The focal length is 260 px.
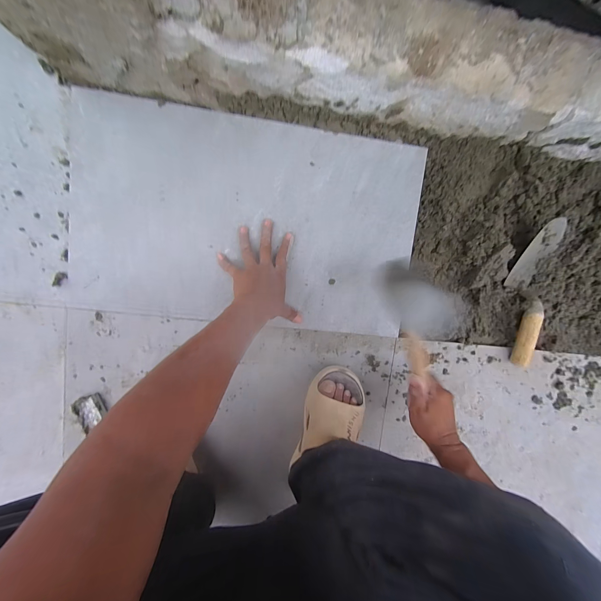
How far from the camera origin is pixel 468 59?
1.170 feet

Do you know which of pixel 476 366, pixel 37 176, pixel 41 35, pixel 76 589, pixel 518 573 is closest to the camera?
pixel 76 589

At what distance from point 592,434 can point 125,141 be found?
3.599ft

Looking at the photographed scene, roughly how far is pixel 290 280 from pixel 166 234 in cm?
22.6

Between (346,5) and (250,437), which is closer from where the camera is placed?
(346,5)

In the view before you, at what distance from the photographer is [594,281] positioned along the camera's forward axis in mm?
532

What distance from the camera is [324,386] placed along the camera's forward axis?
0.476 m

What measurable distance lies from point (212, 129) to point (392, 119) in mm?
304

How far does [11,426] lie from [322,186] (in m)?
0.682

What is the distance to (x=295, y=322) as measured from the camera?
0.490 m

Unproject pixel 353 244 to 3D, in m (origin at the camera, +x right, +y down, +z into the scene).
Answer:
(0.097, -0.103, 0.485)

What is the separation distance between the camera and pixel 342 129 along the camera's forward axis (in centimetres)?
46.5

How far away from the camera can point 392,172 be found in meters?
0.471

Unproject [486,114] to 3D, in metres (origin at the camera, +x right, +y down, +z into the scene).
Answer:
(0.283, -0.284, 0.403)

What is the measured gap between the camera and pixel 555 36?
0.358m

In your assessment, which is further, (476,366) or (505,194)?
(476,366)

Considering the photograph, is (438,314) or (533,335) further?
(533,335)

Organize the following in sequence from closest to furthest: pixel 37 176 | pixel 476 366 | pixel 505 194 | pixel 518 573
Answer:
pixel 518 573, pixel 37 176, pixel 505 194, pixel 476 366

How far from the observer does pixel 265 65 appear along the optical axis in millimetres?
361

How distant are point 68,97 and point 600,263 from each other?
99.8cm

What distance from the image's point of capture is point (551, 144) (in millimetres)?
476

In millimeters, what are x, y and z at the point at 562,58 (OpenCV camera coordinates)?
(362, -334, 365)

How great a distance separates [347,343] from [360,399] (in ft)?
0.346
